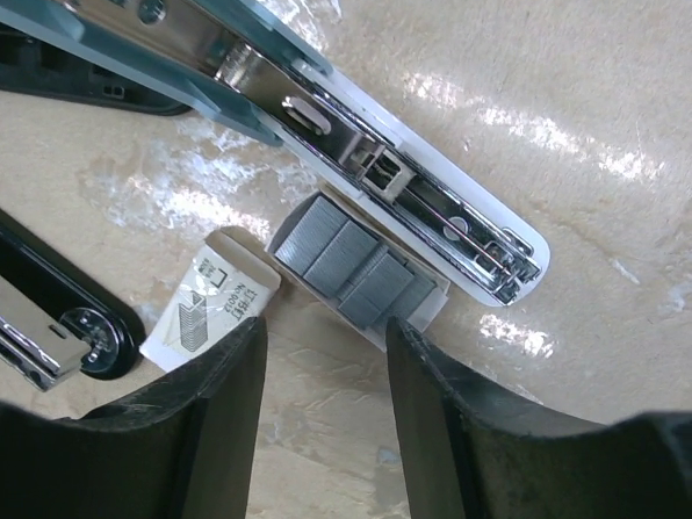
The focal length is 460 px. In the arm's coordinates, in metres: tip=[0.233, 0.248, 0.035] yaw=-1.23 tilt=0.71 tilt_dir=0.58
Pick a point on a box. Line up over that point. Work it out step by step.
Box: pixel (209, 303)
Spot straight below the gripper: (332, 317)
Offset right in the image ≈ -0.044 m
Offset up in the image ≈ 0.004 m
Image right, in the arm's axes = (cos(yaw), sin(yaw)) = (cos(-1.23), sin(-1.23)) = (0.334, -0.942)
Image up, in the arm's axes = (-sin(yaw), cos(yaw)) = (0.942, 0.334)
Move = offset right * image right + offset up * image up = -0.044 * (0.334, -0.942) + 0.004 * (0.942, 0.334) = (-0.011, 0.043) m
Goal = tip + move = (0.233, 0.248) + (-0.011, 0.043) = (0.222, 0.291) m
Distance to move = sqrt((-0.011)^2 + 0.043^2) = 0.044 m
Lined up before the move (within 0.02 m)? 0.044 >= 0.02, so no
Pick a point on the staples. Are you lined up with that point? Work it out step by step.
Staples: pixel (350, 271)
Spot straight below the gripper: (332, 317)
Offset right in the image ≈ 0.007 m
Offset up in the image ≈ 0.017 m
Image right, in the arm's axes = (cos(yaw), sin(yaw)) = (cos(-1.23), sin(-1.23)) = (0.334, -0.942)
Image up, in the arm's axes = (-sin(yaw), cos(yaw)) = (0.942, 0.334)
Move = offset right * image right + offset up * image up = 0.007 * (0.334, -0.942) + 0.017 * (0.942, 0.334) = (0.018, -0.001) m
Goal = tip + move = (0.233, 0.248) + (0.018, -0.001) = (0.251, 0.247) m
Distance to move = sqrt(0.018^2 + (-0.001)^2) = 0.018 m
Lined up (within 0.02 m)? 0.018 < 0.02, so yes
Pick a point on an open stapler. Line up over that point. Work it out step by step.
Open stapler: pixel (415, 190)
Spot straight below the gripper: (332, 317)
Offset right in the image ≈ 0.028 m
Offset up in the image ≈ 0.043 m
Image right, in the arm's axes = (cos(yaw), sin(yaw)) = (cos(-1.23), sin(-1.23)) = (0.334, -0.942)
Image up, in the arm's axes = (-sin(yaw), cos(yaw)) = (0.942, 0.334)
Move = offset right * image right + offset up * image up = 0.028 * (0.334, -0.942) + 0.043 * (0.942, 0.334) = (0.050, -0.012) m
Goal = tip + move = (0.233, 0.248) + (0.050, -0.012) = (0.283, 0.236) m
Distance to move = sqrt(0.050^2 + (-0.012)^2) = 0.051 m
Lined up before the move (within 0.02 m)? 0.051 >= 0.02, so no
